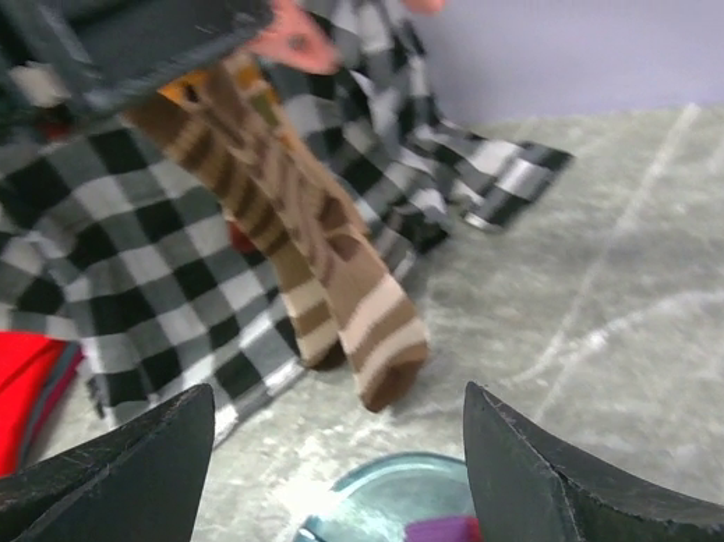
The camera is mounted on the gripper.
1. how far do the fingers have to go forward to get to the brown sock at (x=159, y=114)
208 millimeters
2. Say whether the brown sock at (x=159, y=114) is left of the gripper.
yes
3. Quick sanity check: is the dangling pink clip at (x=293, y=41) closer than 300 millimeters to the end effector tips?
yes
